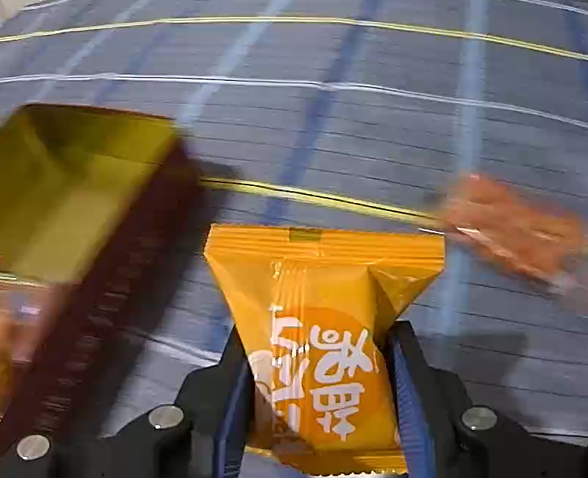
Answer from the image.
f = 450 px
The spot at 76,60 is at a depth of 17.0 inches.
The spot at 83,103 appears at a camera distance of 14.7 inches.
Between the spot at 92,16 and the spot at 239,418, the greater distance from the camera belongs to the spot at 92,16.
